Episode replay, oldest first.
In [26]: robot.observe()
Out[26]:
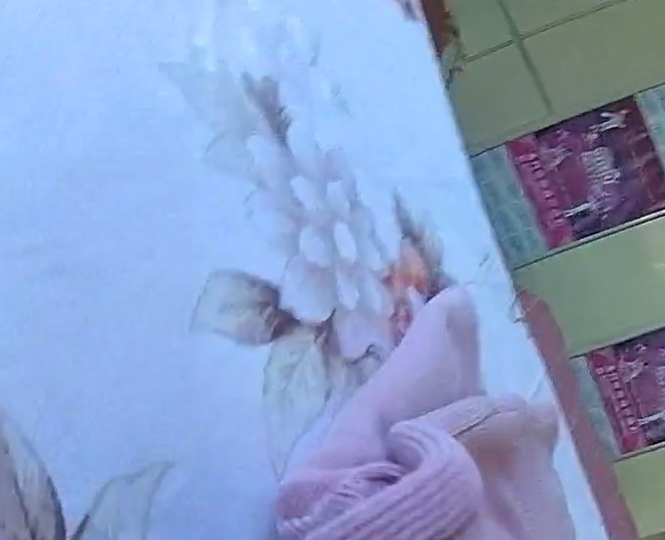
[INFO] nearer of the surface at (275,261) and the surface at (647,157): surface at (275,261)
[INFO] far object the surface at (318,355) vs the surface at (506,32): surface at (506,32)
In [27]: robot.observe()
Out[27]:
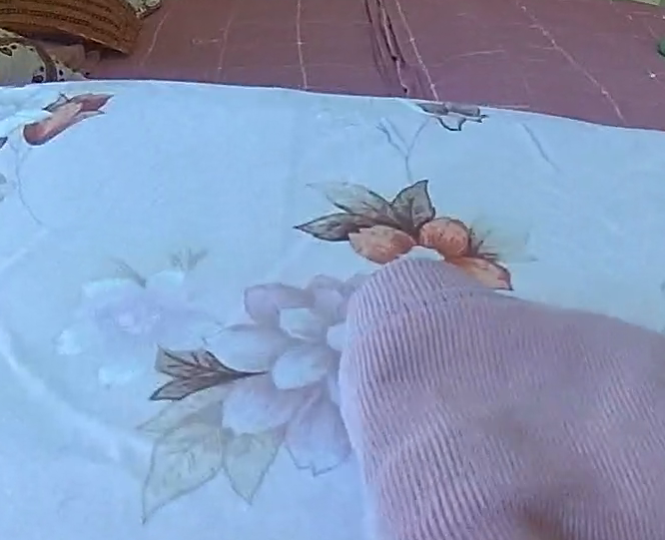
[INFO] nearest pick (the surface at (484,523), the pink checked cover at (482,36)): surface at (484,523)
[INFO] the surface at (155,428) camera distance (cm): 19.6
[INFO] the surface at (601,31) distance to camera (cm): 151.4
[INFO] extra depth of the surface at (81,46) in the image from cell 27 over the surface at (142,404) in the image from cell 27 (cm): 113.2
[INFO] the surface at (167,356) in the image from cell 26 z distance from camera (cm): 14.0
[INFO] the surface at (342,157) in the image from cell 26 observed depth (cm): 25.1
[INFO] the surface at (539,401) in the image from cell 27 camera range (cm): 15.2
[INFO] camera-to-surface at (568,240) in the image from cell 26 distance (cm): 231.4
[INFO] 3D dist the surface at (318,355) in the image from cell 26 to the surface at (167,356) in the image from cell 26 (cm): 5.6
